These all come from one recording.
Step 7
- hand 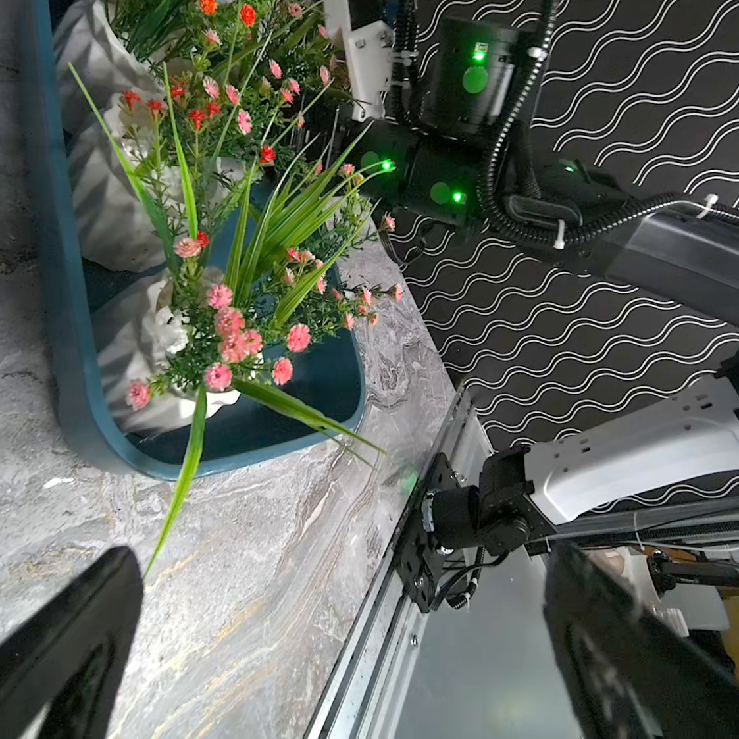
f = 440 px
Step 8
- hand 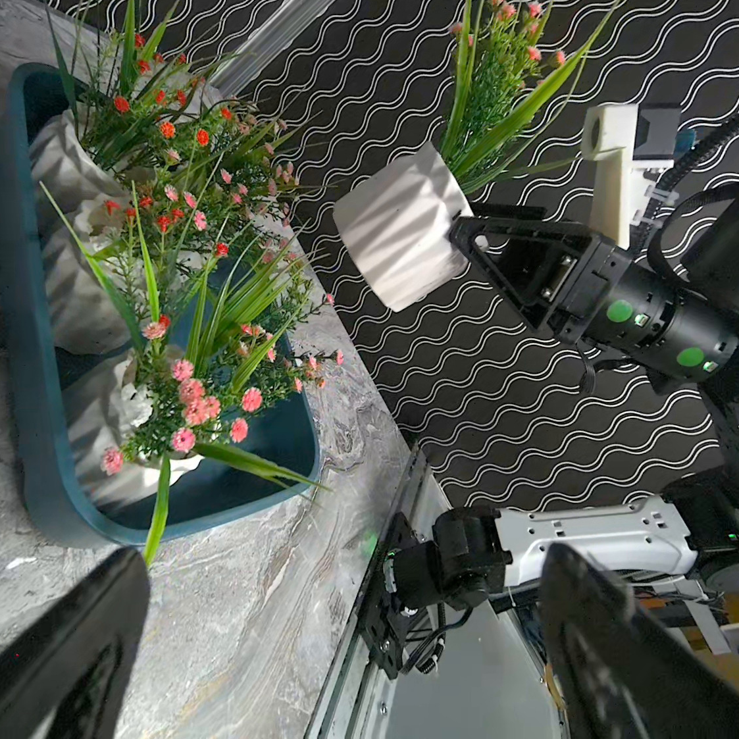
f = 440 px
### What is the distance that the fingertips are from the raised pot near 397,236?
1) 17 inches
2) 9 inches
2

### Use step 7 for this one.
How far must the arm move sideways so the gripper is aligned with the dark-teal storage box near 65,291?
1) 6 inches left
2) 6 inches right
1

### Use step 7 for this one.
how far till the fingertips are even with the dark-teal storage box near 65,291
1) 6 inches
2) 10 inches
1

